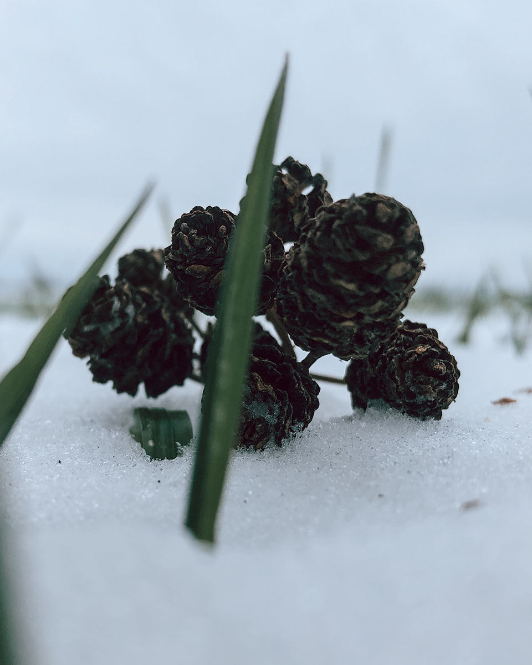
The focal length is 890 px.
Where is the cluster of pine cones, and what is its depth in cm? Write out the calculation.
Position in the image: (295, 295)
Edge pixels: (82, 316), (433, 330)
Apparent span = √((433 − 82)² + (330 − 316)²) = 351 px
Actual span ≈ 4.0 cm
Distance from the camera = focal length × actual span ÷ apparent span = 890 × 4.0 ÷ 351 = 10.1 cm
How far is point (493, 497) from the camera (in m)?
0.082
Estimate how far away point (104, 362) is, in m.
0.115
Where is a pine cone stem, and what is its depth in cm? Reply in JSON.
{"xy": [280, 331], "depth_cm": 10.7}
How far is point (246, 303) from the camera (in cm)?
7.5
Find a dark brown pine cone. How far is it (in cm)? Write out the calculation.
Position in the image: (351, 276)
Edge pixels: (310, 350), (393, 199)
Apparent span = √((393 − 310)² + (350 − 199)²) = 172 px
Actual span ≈ 1.8 cm
Distance from the camera = focal length × actual span ÷ apparent span = 890 × 1.8 ÷ 172 = 9.3 cm
